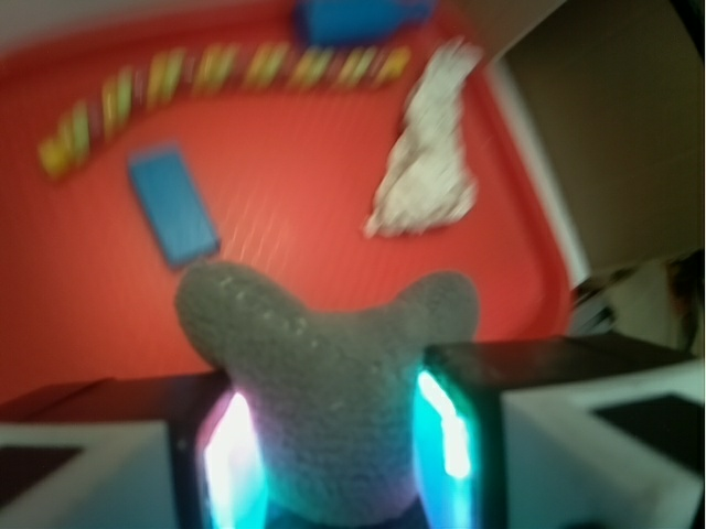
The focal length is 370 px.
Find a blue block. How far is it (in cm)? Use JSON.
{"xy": [171, 205], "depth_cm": 17.9}
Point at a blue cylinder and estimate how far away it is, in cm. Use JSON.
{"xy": [353, 19], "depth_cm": 21.4}
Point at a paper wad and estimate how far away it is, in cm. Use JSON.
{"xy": [429, 155], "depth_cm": 22.4}
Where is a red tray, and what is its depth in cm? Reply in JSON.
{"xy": [298, 252], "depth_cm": 21.1}
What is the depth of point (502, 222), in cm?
25.9
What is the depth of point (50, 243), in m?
0.171
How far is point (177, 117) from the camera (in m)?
0.193
